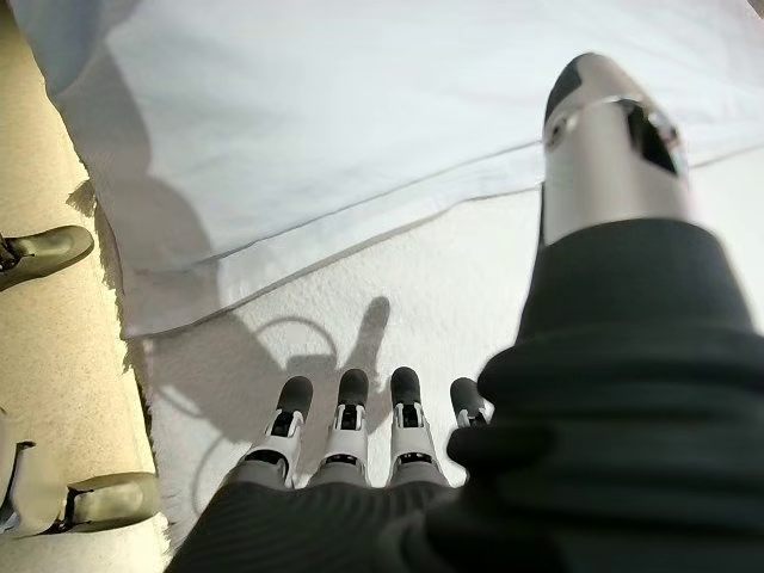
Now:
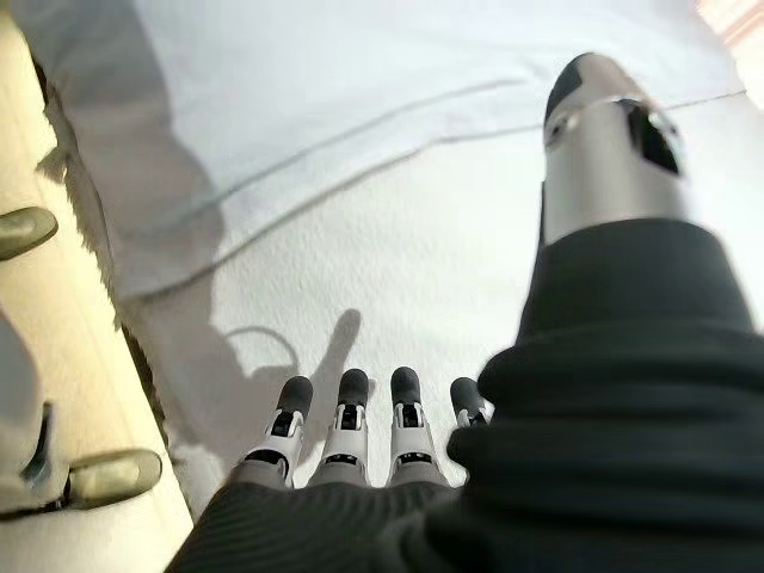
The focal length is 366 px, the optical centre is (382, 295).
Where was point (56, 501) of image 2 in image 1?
[60, 524]
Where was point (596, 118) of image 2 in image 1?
on the gripper
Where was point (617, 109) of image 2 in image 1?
on the gripper
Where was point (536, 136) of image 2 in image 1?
hidden
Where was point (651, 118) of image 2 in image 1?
on the gripper
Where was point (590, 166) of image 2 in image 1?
on the gripper
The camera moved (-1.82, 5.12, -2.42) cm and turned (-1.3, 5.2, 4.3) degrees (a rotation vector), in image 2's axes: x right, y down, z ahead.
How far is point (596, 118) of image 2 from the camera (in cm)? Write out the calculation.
Same point in image 1: it moves with the camera, so can't triangulate
Depth ~ 6.5 cm
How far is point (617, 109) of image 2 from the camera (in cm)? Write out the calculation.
Same point in image 1: it moves with the camera, so can't triangulate
Depth ~ 6.4 cm
